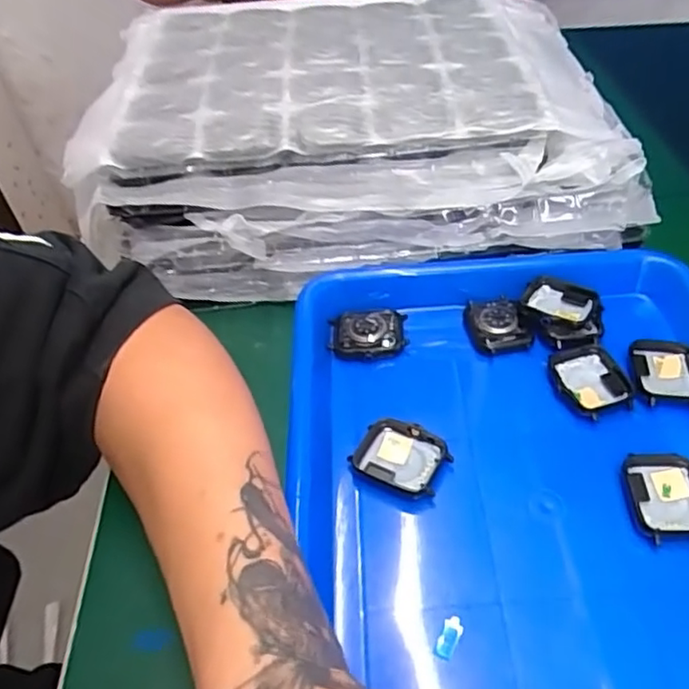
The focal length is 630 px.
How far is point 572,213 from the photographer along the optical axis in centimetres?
37.7

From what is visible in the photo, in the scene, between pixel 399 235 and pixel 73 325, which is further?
pixel 399 235

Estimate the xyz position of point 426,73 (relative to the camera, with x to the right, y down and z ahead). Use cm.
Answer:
(5.8, -19.1, 43.8)

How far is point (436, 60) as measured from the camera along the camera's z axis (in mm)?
453

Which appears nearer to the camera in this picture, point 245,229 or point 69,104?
point 245,229

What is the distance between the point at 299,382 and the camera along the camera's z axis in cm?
36.9

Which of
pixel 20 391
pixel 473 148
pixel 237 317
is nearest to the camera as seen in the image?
pixel 20 391

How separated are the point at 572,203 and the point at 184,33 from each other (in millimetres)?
355

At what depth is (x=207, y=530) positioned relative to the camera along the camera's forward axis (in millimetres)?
212

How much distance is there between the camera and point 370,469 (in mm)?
326

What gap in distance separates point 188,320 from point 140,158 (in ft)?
0.458

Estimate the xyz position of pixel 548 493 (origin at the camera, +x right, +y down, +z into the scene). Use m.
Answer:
(0.102, 0.075, 0.309)

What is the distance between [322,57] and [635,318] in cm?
29.1

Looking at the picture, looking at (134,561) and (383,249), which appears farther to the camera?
(383,249)

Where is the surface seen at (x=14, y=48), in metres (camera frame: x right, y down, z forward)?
(-0.622, -0.563, 1.239)

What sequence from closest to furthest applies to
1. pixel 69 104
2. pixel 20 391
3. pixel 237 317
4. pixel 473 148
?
pixel 20 391 < pixel 473 148 < pixel 237 317 < pixel 69 104

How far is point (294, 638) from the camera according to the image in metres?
0.178

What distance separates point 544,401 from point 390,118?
20.1cm

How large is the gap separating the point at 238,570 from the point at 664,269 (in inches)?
12.77

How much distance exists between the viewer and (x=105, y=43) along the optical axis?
44.30 inches

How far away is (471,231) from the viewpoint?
397 mm

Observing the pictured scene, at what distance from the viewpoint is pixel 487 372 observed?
1.220ft

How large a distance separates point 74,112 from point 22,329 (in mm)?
1171
